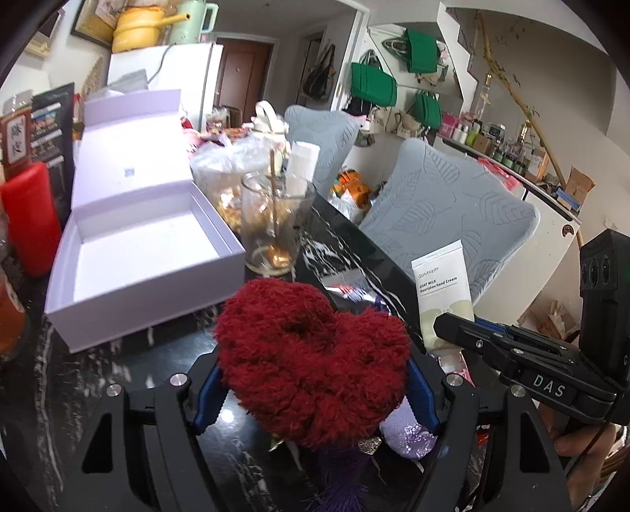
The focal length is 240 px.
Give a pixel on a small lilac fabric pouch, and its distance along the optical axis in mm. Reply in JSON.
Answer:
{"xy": [405, 433], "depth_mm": 146}

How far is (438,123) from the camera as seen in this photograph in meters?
1.936

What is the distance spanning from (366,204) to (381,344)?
2.090 m

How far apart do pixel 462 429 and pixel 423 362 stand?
0.126 feet

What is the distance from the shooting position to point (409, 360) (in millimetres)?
88

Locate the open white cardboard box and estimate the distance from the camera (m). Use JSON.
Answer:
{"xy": [130, 252], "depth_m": 0.267}

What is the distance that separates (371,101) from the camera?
5.252 feet

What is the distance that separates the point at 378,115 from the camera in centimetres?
182.0

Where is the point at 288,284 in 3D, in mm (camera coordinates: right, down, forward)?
(-12, 8, 111)

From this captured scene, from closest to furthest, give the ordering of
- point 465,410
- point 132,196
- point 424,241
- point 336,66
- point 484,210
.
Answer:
point 465,410 < point 132,196 < point 484,210 < point 424,241 < point 336,66

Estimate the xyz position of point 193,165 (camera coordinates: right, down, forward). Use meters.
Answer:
(-0.200, -0.170, 0.344)

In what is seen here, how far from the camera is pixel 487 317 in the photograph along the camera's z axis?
4.369 feet

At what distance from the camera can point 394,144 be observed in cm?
208.9

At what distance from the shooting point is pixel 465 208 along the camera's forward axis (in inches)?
19.55

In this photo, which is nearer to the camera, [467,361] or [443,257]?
[443,257]

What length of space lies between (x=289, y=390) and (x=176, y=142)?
1.531ft

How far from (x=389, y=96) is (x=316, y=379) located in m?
2.161

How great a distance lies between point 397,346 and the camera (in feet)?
0.298

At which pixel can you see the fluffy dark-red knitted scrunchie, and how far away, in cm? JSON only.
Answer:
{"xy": [311, 362], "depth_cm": 8.0}

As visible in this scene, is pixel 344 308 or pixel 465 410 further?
pixel 344 308

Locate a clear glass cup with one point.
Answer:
[275, 225]
